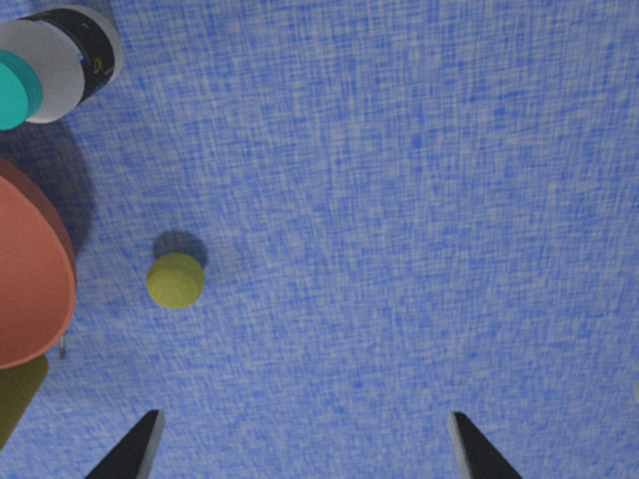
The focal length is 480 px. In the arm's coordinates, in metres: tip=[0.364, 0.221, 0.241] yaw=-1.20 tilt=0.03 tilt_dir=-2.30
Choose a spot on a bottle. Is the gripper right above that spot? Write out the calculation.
Bottle: pixel (55, 63)
Going straight down, the gripper lands at: (307, 123)
Gap right in the image ≈ -0.110 m
Gap up in the image ≈ 0.050 m
Image right, in the arm's axes = (cos(yaw), sin(yaw)) = (cos(-1.20), sin(-1.20)) = (0.362, -0.932)
Image up, in the arm's axes = (-sin(yaw), cos(yaw)) = (0.932, 0.362)
Move = gap right * image right + gap up * image up = -0.110 * (0.362, -0.932) + 0.050 * (0.932, 0.362) = (0.007, 0.121) m
New position = tip + move = (0.364, 0.221) + (0.007, 0.121) = (0.371, 0.342) m
Distance to move = sqrt(0.007^2 + 0.121^2) = 0.121 m
Lined up (within 0.02 m)? 0.121 >= 0.02, so no
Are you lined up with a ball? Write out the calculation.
Ball: pixel (175, 280)
Going straight down, the gripper lands at: (307, 123)
Gap right in the image ≈ -0.087 m
Gap up in the image ≈ -0.097 m
Image right, in the arm's axes = (cos(yaw), sin(yaw)) = (cos(-1.20), sin(-1.20)) = (0.362, -0.932)
Image up, in the arm's axes = (-sin(yaw), cos(yaw)) = (0.932, 0.362)
Move = gap right * image right + gap up * image up = -0.087 * (0.362, -0.932) + (-0.097) * (0.932, 0.362) = (-0.122, 0.046) m
New position = tip + move = (0.364, 0.221) + (-0.122, 0.046) = (0.242, 0.267) m
Distance to move = sqrt((-0.122)^2 + 0.046^2) = 0.130 m
Lined up (within 0.02 m)? 0.130 >= 0.02, so no
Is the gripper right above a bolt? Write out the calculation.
Bolt: pixel (62, 345)
Going straight down, the gripper lands at: (307, 123)
Gap right in the image ≈ -0.198 m
Gap up in the image ≈ -0.187 m
Image right, in the arm's axes = (cos(yaw), sin(yaw)) = (cos(-1.20), sin(-1.20)) = (0.362, -0.932)
Image up, in the arm's axes = (-sin(yaw), cos(yaw)) = (0.932, 0.362)
Move = gap right * image right + gap up * image up = -0.198 * (0.362, -0.932) + (-0.187) * (0.932, 0.362) = (-0.246, 0.117) m
New position = tip + move = (0.364, 0.221) + (-0.246, 0.117) = (0.118, 0.338) m
Distance to move = sqrt((-0.246)^2 + 0.117^2) = 0.272 m
Lined up (within 0.02 m)? 0.272 >= 0.02, so no
